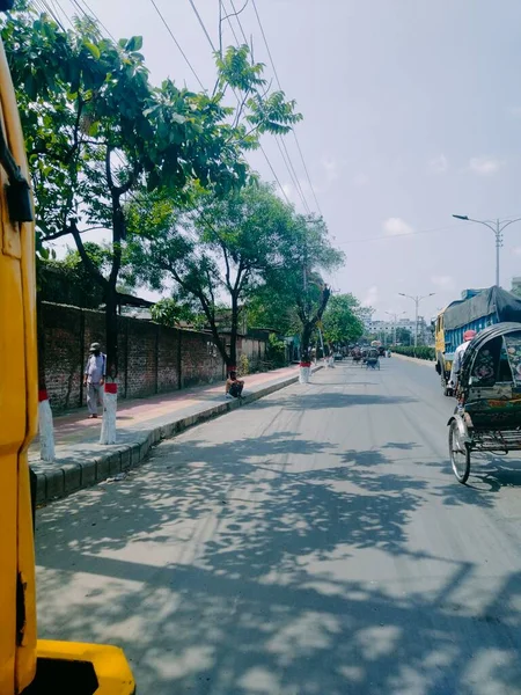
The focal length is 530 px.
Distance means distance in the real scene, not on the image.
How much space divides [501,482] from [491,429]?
58 centimetres

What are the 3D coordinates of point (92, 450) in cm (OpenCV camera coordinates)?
(-233, 142, 730)

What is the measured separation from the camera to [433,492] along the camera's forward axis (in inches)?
213

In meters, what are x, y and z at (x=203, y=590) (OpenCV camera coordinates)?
(-0.35, 1.50, 3.27)

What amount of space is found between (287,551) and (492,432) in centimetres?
328

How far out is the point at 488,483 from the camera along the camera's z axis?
575 cm

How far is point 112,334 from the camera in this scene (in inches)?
331

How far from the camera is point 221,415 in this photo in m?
13.4

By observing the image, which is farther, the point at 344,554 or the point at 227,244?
the point at 227,244

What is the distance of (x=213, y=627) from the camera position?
2.82m

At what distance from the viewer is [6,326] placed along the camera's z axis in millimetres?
1105

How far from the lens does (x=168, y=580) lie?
3412 millimetres

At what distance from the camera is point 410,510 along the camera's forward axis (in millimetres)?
4812

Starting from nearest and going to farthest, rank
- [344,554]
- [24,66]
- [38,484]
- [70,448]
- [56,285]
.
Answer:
1. [344,554]
2. [24,66]
3. [38,484]
4. [70,448]
5. [56,285]

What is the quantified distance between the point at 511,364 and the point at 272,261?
41.7 feet

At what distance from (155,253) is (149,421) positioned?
7268 millimetres

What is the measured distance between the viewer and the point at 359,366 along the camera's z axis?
43125mm

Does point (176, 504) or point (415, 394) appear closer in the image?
point (176, 504)

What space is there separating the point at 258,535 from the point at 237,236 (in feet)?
43.4

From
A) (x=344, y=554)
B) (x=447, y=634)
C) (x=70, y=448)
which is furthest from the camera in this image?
(x=70, y=448)

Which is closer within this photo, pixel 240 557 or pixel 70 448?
pixel 240 557

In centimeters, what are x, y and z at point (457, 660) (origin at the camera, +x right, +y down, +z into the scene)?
(93, 147, 248)

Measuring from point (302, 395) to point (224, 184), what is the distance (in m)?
12.9
